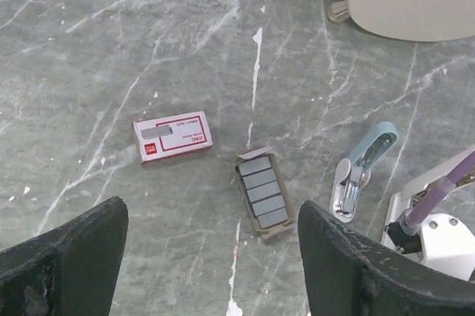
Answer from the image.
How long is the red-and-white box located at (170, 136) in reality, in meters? Somewhere around 0.067 m.
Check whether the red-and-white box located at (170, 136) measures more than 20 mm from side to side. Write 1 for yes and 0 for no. 1
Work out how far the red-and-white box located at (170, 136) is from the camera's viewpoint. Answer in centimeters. 36.2 cm, roughly.
